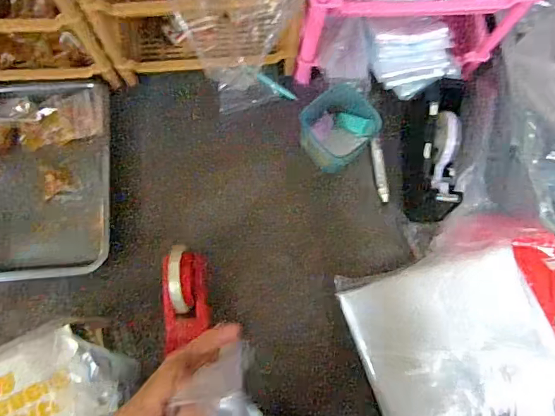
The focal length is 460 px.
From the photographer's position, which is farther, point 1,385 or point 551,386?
point 551,386

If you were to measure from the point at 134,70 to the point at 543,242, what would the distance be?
0.699 meters

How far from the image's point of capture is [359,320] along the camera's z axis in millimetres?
668

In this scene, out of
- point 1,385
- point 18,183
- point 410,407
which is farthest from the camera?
point 18,183

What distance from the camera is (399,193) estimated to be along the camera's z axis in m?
0.742

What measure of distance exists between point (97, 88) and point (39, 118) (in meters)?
0.109

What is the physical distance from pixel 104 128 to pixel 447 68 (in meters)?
0.536

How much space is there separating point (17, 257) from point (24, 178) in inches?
4.90

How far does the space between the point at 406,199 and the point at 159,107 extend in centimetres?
43.1

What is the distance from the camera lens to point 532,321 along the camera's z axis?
0.664 metres

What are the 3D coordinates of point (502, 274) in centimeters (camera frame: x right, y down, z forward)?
(32.1, 9.4, 66.5)

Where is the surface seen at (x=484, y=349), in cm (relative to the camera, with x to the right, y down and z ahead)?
(28.8, 19.7, 64.7)

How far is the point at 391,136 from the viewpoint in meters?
0.746

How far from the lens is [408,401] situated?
64.1 centimetres

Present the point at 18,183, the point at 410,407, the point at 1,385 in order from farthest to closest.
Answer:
the point at 18,183 → the point at 410,407 → the point at 1,385

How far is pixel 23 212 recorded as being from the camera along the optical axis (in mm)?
704

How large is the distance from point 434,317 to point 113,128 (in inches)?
22.21

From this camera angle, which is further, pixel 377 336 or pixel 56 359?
pixel 377 336

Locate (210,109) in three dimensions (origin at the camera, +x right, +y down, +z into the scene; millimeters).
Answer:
(-114, -167, 766)

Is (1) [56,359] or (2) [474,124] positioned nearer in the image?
(1) [56,359]

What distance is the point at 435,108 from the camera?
68.3 cm

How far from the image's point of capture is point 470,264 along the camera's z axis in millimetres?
657

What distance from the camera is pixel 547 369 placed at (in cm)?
65.3
